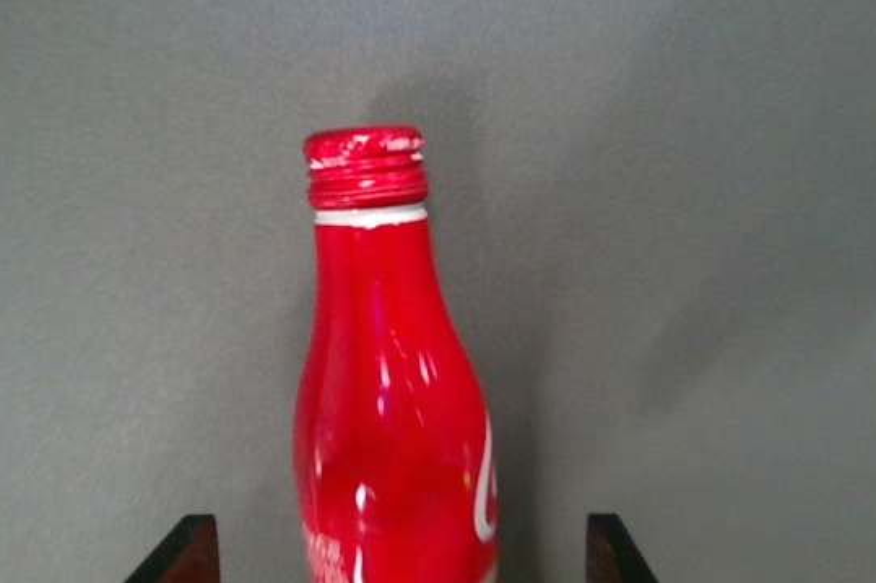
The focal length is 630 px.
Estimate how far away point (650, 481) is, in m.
0.189
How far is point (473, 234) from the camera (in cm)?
17.0
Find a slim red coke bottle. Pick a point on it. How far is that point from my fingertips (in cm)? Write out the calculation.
Where the fingertips would meet: pixel (395, 526), depth ≈ 15.5 cm
Slim red coke bottle: pixel (392, 439), depth ≈ 13.1 cm
Forward = object depth - fingertip depth = 13.1 - 15.5 = -2.4 cm
Right of the fingertips ≈ 0.1 cm
Down from the fingertips ≈ -2.6 cm
Straight-line distance = √(forward² + right² + down²) = √((-2.4)² + 0.1² + (-2.6)²) = 3.5 cm
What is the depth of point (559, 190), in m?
0.169
